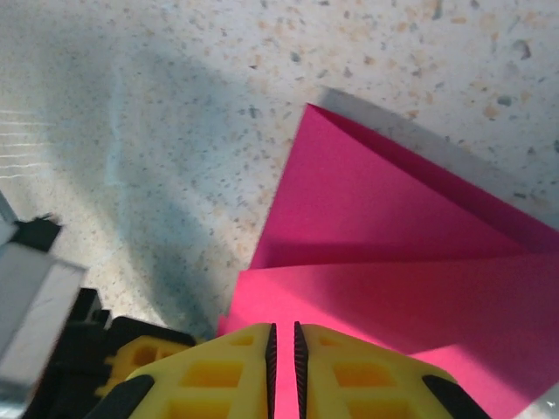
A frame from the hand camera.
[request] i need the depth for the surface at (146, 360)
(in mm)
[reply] 153 mm
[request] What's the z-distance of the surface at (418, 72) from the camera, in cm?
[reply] 8.8 cm
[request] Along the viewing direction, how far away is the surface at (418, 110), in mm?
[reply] 90 mm
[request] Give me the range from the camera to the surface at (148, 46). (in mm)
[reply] 170 mm
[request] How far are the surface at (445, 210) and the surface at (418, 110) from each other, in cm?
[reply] 2.7 cm
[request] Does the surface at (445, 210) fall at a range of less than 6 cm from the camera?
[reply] no
